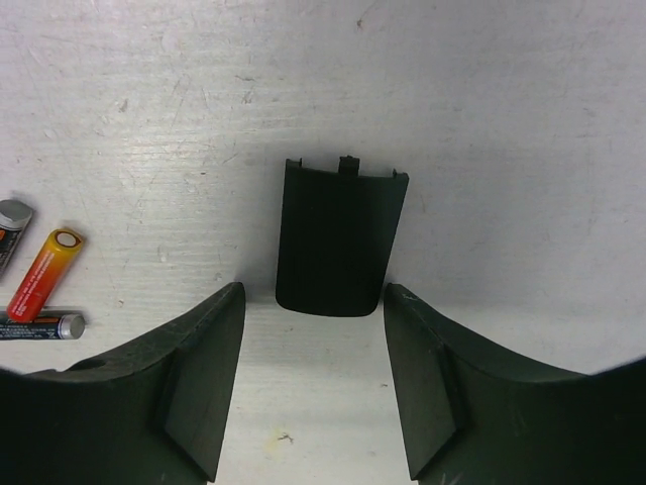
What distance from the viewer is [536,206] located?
13.1cm

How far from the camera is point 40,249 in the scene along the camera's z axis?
0.14 meters

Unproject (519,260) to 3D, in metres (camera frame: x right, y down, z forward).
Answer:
(0.071, 0.007, 0.142)

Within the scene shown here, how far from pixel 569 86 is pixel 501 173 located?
0.03m

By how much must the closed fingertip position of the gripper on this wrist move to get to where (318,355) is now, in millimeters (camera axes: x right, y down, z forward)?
(2, 29, 19)

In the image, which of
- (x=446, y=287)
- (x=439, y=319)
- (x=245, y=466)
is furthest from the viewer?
(x=245, y=466)

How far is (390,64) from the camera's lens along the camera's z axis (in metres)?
0.11

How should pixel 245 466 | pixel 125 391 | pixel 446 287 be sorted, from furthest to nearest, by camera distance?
pixel 245 466 > pixel 446 287 > pixel 125 391

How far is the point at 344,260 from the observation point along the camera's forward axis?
13.3 centimetres

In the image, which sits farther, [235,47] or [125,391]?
[235,47]

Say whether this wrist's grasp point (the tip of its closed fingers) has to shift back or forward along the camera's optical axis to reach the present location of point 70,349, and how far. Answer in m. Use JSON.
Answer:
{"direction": "forward", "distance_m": 0.019}

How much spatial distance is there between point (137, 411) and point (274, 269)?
3.40 inches

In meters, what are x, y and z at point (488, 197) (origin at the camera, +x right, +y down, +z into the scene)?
(0.055, -0.014, 0.130)

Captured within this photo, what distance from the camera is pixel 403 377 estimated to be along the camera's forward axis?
11.4 centimetres

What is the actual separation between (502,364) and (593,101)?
8.8 cm

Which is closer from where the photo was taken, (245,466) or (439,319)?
(439,319)

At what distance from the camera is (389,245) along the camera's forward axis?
0.437 feet

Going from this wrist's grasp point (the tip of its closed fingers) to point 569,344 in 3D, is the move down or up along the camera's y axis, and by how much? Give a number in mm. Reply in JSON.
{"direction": "down", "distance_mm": 24}

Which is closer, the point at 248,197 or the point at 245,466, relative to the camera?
the point at 248,197

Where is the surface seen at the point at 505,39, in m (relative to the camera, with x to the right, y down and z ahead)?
(0.050, -0.054, 0.106)

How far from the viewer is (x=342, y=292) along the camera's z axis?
141 millimetres

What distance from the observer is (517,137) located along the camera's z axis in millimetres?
119

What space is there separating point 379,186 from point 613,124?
7.2 cm

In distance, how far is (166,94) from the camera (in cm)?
11.4

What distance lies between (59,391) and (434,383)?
0.07m

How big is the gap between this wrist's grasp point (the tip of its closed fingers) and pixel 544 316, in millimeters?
92
